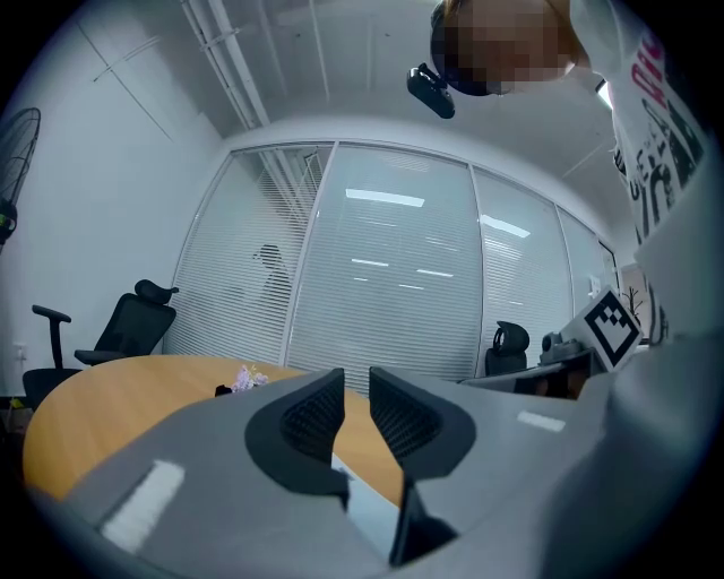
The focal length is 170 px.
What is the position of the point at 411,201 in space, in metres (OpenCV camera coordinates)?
(0.357, -0.553, 1.024)

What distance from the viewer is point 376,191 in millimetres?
1045

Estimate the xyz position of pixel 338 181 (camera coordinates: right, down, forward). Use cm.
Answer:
(-12.4, -72.5, 107.0)

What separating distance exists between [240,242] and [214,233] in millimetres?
307

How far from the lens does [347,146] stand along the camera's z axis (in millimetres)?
1146

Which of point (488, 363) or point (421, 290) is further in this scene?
point (421, 290)

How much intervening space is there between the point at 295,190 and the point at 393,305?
101.5 cm

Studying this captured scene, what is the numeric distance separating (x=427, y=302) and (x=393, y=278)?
0.759 ft

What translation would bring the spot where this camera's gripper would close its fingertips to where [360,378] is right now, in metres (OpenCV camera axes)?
(0.011, 0.436, 0.722)

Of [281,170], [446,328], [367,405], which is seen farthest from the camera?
[281,170]

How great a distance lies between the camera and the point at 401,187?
1.05m

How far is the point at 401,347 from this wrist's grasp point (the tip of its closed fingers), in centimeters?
82.9

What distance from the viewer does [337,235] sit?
988mm

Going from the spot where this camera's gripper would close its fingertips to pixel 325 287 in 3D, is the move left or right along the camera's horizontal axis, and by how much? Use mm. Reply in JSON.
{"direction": "left", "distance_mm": 183}

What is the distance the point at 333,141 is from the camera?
3.750 ft

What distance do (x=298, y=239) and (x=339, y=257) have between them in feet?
0.95

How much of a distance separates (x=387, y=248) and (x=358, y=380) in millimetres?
753

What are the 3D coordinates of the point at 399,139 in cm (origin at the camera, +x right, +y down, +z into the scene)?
(36.0, -122.4, 114.2)

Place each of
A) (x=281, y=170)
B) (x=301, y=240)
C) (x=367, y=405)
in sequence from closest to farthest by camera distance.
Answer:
(x=367, y=405) < (x=301, y=240) < (x=281, y=170)

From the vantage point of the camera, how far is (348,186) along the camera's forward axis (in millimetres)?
1059

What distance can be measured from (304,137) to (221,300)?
58.06 inches

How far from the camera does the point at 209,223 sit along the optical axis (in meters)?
1.06

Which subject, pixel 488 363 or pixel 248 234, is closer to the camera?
pixel 488 363

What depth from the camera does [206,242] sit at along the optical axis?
3.370ft

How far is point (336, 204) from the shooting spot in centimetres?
103.2

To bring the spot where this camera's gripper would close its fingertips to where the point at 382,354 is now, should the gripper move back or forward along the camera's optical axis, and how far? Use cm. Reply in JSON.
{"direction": "forward", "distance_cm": 74.4}
